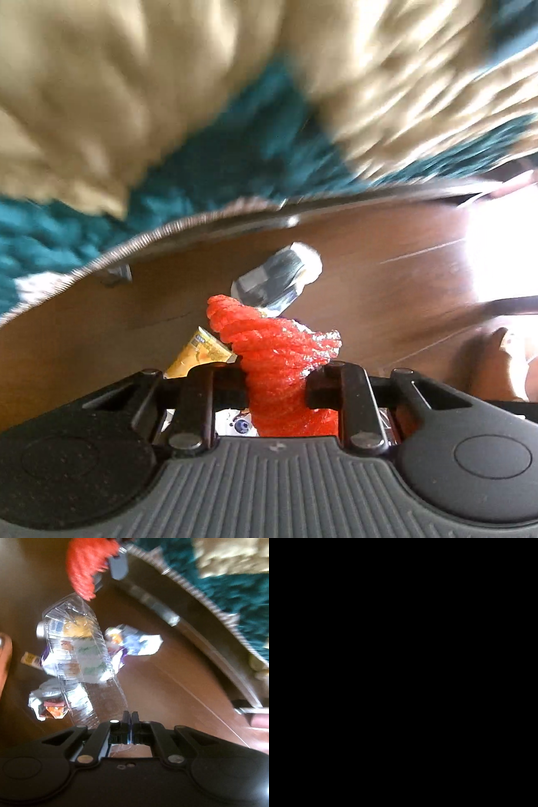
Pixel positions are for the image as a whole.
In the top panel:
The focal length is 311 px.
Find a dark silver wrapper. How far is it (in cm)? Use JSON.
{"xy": [280, 277], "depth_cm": 36.7}
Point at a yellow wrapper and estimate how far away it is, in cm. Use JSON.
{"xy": [201, 352], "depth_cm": 32.1}
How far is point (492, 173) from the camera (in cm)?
36.0
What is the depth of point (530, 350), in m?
0.474
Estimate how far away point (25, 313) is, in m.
0.330
